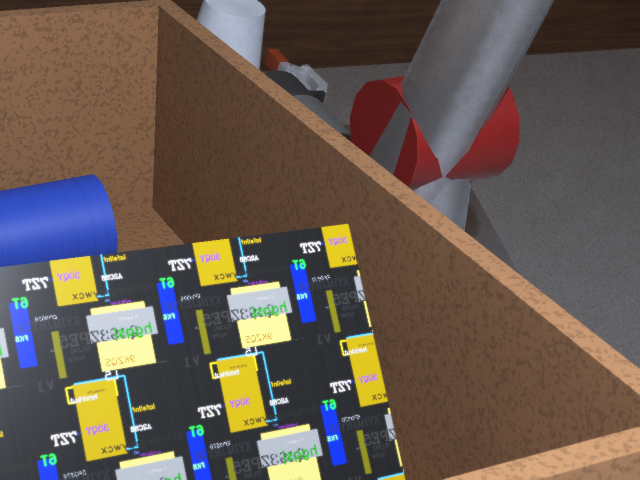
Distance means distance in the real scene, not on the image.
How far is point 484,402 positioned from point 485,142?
0.858ft

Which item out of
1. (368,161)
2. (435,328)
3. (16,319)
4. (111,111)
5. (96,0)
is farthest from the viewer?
(96,0)

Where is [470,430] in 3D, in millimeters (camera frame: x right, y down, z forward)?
(79, 100, 719)

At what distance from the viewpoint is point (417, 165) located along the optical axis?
89.1cm

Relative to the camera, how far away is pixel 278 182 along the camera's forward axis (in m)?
0.88

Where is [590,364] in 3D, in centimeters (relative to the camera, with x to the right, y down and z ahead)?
(12.2, 5.6, 62.0)

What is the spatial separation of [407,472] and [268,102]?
25.3 cm

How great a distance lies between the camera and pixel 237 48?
114.7 cm

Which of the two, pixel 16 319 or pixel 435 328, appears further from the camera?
pixel 435 328

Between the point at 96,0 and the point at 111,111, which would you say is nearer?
the point at 111,111

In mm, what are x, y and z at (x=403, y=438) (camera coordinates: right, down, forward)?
(48, 114, 784)

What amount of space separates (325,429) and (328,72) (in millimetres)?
3415

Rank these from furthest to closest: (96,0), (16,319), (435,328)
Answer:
1. (96,0)
2. (435,328)
3. (16,319)

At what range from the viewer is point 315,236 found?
0.64m

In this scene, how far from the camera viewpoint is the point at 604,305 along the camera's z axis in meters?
2.86

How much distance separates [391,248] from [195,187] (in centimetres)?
27.9

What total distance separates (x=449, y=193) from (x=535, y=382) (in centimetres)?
29.0

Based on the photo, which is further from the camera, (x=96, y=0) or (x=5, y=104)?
(x=96, y=0)

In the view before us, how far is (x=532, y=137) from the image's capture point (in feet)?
12.02

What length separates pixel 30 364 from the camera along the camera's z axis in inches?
22.14

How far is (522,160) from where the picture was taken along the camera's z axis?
3518 millimetres

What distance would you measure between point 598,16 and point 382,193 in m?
3.71

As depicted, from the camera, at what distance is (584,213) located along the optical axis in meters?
3.26
